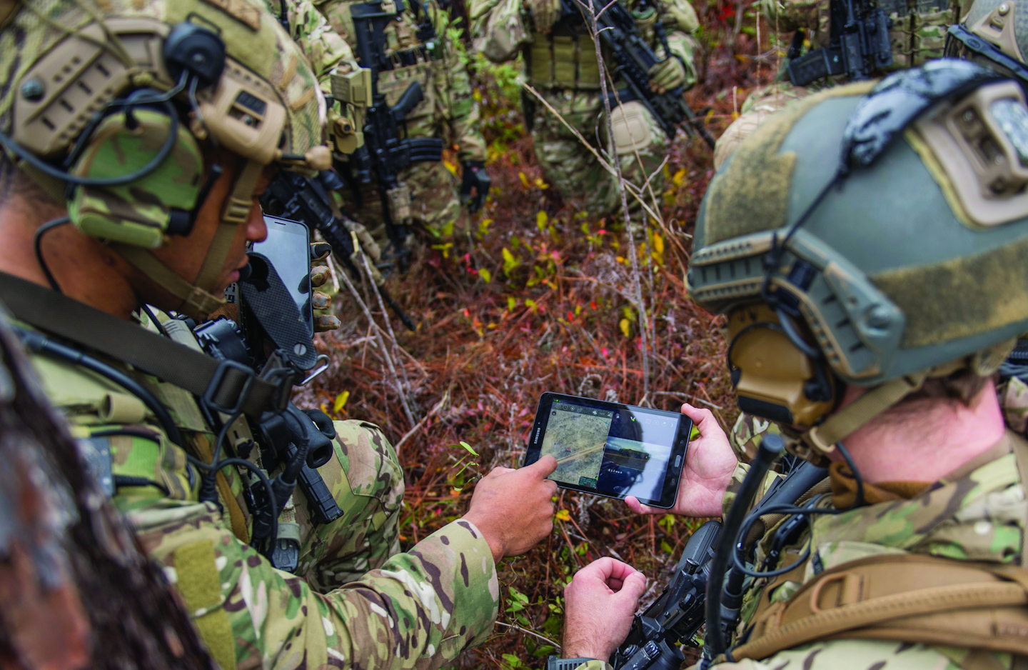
How much distance separates the camera from the headset ear cup at (143,193)? The z-distance from the camera to the headset ear cup at (143,193) is 59.5 centimeters.
Quick one: depth of the tactical headset at (777,368)? Measured from the camera, the tactical headset at (777,368) is 58.4 centimeters away.
